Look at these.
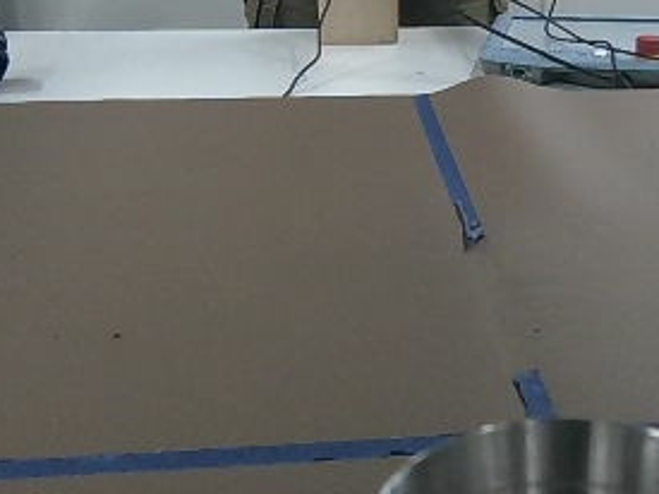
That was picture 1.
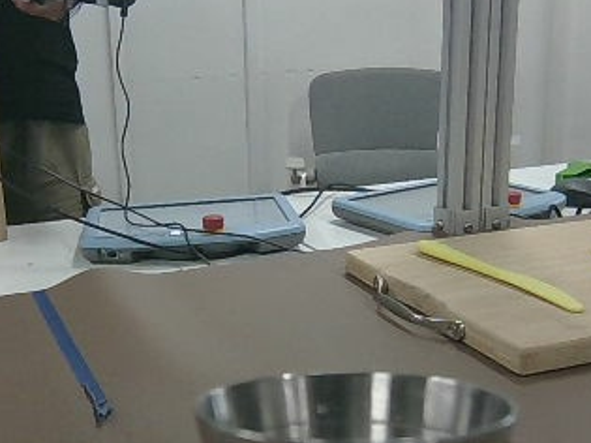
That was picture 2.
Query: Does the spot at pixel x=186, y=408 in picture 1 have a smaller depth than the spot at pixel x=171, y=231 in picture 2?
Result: Yes.
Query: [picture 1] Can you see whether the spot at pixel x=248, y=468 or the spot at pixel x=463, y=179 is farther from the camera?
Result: spot at pixel x=463, y=179
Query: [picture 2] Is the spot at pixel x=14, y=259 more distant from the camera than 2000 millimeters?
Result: No.
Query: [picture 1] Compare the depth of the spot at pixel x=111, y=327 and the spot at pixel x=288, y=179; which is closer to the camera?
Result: spot at pixel x=111, y=327
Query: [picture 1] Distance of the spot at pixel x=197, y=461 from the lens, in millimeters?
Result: 347
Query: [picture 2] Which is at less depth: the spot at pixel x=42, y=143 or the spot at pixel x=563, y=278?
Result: spot at pixel x=563, y=278
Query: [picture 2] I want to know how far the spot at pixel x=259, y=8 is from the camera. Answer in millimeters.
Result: 2718
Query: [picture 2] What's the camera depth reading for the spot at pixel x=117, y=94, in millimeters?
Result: 2581
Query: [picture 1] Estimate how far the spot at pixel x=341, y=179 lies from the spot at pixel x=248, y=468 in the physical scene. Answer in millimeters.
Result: 257
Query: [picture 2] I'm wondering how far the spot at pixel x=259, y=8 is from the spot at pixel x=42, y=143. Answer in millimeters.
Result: 1289
